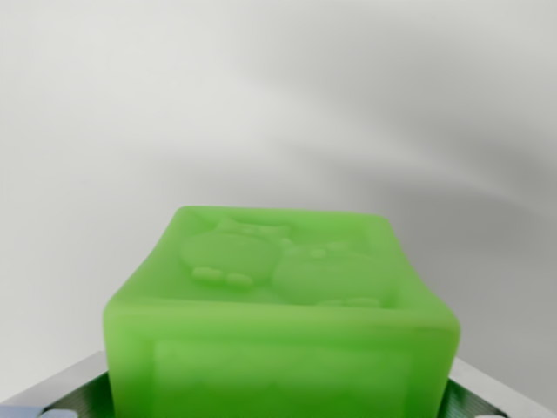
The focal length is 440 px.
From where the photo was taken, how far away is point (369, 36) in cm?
22.1

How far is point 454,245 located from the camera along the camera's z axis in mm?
250

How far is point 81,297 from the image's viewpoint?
26.1cm

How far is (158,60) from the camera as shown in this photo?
0.22m

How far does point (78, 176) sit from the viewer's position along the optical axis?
0.24 metres

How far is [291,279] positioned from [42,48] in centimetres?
21.0

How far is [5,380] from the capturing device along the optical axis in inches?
10.92

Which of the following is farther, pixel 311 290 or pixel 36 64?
pixel 36 64

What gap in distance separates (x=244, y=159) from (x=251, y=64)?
4.9 centimetres

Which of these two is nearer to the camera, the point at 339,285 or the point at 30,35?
the point at 339,285

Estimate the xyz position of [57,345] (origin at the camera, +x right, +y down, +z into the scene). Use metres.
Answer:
(-0.139, 0.082, 0.270)

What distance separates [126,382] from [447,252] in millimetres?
212

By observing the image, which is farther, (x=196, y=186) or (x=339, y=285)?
(x=196, y=186)

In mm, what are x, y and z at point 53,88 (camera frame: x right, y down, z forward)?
(-119, -63, 229)

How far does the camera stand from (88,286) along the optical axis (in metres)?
0.26

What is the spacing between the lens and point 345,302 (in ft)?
0.26

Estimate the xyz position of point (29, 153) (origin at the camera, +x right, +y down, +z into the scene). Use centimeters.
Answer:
(-13.7, -3.0, 23.8)

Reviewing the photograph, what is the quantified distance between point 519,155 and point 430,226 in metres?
0.06

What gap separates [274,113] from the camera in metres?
0.23

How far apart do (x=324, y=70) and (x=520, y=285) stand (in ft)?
0.54

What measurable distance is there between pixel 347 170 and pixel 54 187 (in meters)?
0.16
